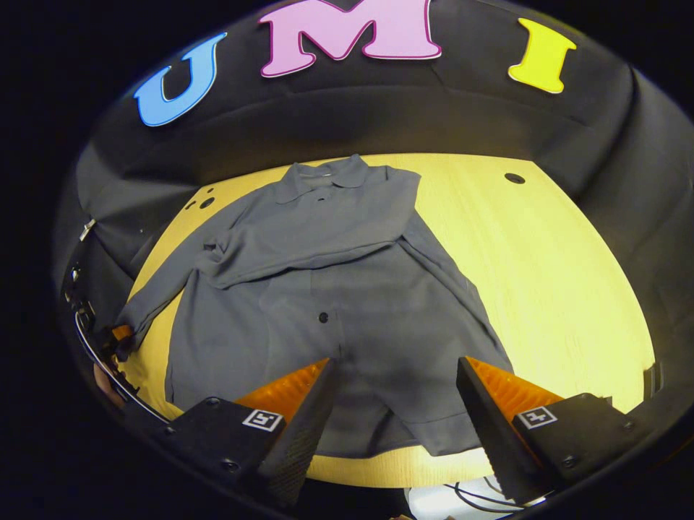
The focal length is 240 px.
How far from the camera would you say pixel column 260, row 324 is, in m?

0.285 meters

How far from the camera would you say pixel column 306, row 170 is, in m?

0.547 meters

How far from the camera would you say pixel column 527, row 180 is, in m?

0.414 meters

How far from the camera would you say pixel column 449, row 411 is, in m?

0.166 meters

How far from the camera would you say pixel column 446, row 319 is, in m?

0.241 meters

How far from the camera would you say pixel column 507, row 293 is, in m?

0.249 meters

